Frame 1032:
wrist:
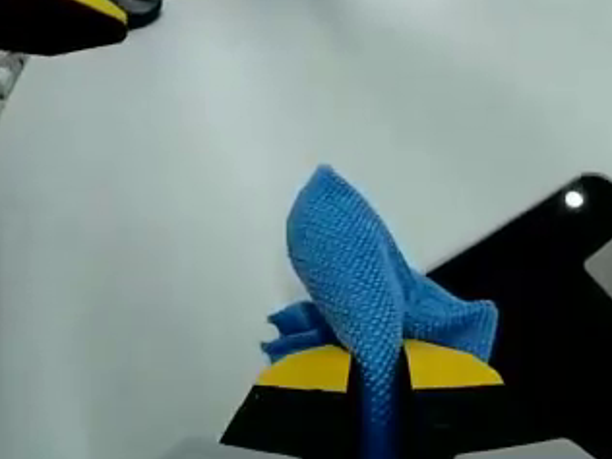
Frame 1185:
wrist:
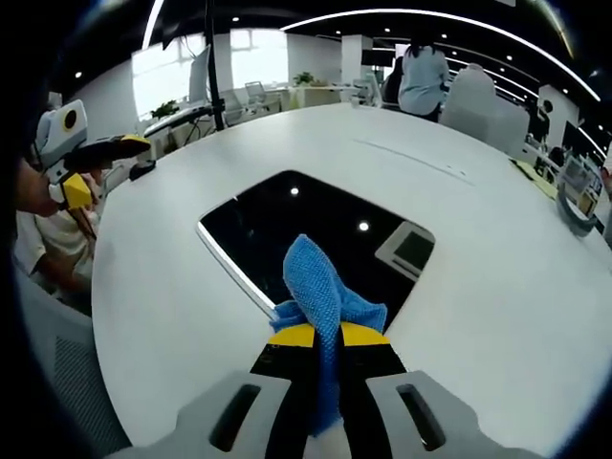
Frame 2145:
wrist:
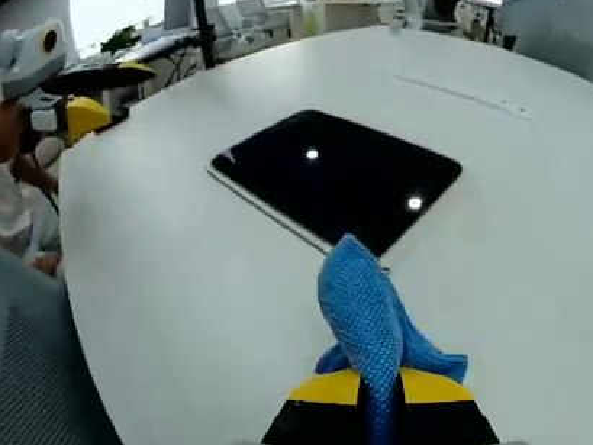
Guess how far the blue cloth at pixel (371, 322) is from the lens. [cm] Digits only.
10.4

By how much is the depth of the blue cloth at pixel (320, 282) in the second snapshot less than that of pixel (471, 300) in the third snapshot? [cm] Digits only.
5.5

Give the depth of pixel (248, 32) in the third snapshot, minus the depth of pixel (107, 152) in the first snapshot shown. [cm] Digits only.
315.5

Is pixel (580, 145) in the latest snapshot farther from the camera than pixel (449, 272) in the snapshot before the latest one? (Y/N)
Y

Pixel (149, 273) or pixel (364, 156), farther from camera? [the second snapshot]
pixel (364, 156)

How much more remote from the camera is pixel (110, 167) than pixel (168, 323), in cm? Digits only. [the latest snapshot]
20.9

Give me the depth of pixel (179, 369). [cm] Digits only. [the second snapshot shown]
9.9

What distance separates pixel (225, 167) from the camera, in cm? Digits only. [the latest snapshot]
31.9

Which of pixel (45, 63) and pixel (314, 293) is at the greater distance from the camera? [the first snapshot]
pixel (45, 63)

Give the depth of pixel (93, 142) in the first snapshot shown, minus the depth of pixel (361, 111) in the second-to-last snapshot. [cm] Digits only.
-48.8

